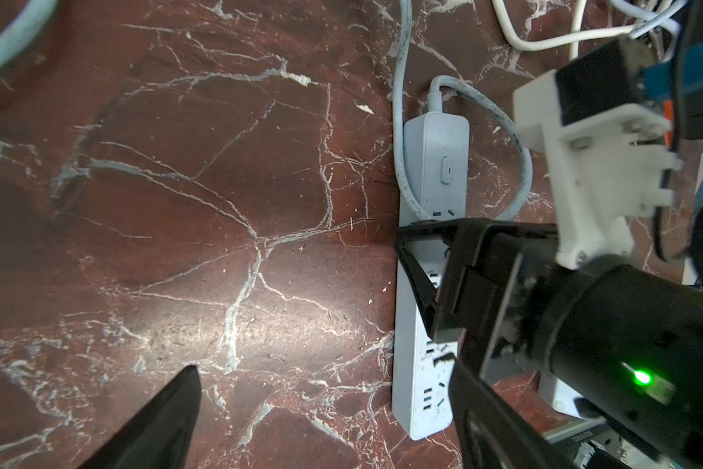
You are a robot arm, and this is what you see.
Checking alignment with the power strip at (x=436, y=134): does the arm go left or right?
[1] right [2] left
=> [1] right
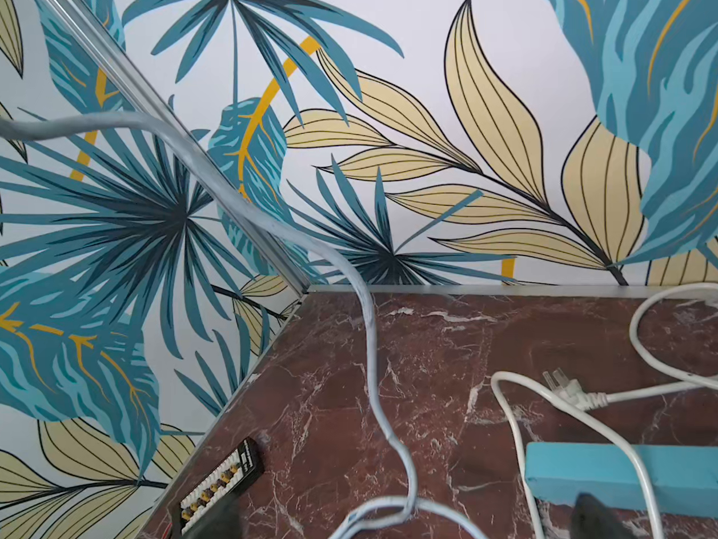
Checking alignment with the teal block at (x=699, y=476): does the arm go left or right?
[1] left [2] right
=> [2] right
